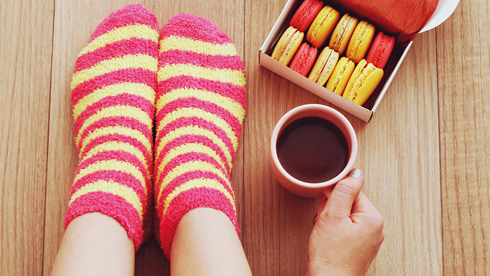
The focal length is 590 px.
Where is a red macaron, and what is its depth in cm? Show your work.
Pixel: (381, 50)
Edges: (374, 65), (386, 35)
Size in the image = sqrt((386 - 374)^2 + (65 - 35)^2) = 32 px
True size ≈ 3.4 cm
Depth = focal length * true size / size in the image = 590 * 3.4 / 32 = 62.7 cm
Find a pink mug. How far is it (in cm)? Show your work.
Pixel: (328, 116)
Edges: (294, 193), (329, 107)
Size in the image = sqrt((329 - 294)^2 + (193 - 107)^2) = 93 px
True size ≈ 8.9 cm
Depth = focal length * true size / size in the image = 590 * 8.9 / 93 = 56.5 cm
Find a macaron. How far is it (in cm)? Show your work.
Pixel: (362, 82)
Edges: (351, 101), (373, 65)
Size in the image = sqrt((373 - 351)^2 + (101 - 65)^2) = 42 px
True size ≈ 4.3 cm
Depth = focal length * true size / size in the image = 590 * 4.3 / 42 = 60.4 cm
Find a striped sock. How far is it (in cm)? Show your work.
Pixel: (116, 120)
Edges: (121, 8), (135, 247)
Size in the image = sqrt((135 - 121)^2 + (247 - 8)^2) = 239 px
True size ≈ 25.4 cm
Depth = focal length * true size / size in the image = 590 * 25.4 / 239 = 62.7 cm
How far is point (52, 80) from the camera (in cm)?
65.3
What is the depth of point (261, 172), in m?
0.64
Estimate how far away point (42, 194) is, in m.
0.63
